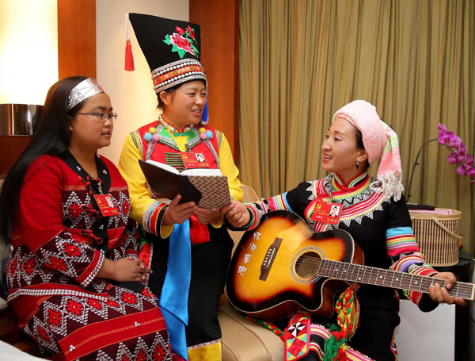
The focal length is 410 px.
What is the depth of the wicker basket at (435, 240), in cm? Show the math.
Edge pixels: (436, 207), (436, 267)
Real span ≈ 31.3 cm
Apparent span = 267 - 207 = 60 px
Distance from the camera = focal length * real span / apparent span = 410 * 31.3 / 60 = 213.9 cm
